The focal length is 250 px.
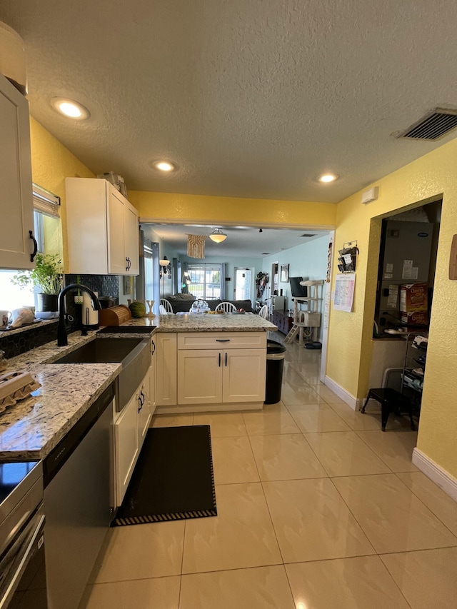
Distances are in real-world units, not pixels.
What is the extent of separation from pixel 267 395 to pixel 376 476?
3.98ft

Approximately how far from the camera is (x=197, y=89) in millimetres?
1328

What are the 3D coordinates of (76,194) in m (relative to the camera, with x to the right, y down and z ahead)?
(-1.21, -0.88, 1.99)

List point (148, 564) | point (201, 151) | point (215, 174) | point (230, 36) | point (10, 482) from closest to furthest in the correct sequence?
point (10, 482) → point (230, 36) → point (148, 564) → point (201, 151) → point (215, 174)

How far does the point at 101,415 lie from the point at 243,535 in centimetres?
104

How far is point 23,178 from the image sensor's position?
1115mm

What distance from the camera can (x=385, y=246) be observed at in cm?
272

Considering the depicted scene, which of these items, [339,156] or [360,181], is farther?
[360,181]

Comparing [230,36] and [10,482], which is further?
[230,36]

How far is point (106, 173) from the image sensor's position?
2312 mm

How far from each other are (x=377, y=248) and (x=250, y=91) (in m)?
2.01

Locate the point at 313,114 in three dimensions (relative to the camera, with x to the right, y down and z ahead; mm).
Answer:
(507, -1138, 1496)

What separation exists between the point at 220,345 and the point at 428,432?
180 cm

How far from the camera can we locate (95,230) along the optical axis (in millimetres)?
2023

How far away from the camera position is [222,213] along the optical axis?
2.98 metres

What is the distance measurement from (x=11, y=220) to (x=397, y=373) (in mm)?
3495

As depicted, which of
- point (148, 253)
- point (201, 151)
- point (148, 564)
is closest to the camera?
point (148, 564)

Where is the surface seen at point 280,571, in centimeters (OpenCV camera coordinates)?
(25, 130, 122)

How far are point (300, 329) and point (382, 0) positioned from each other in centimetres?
495

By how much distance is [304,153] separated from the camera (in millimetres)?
1950

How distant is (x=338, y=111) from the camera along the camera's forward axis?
1457 millimetres

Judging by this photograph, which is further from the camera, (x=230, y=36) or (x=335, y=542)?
(x=335, y=542)

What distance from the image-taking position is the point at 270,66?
1175 millimetres
